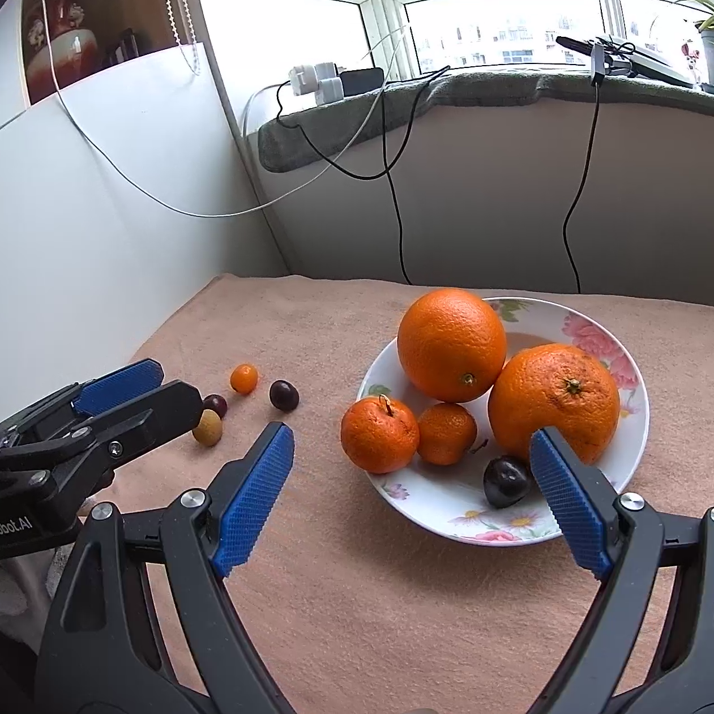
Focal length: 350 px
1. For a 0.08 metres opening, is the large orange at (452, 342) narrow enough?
yes
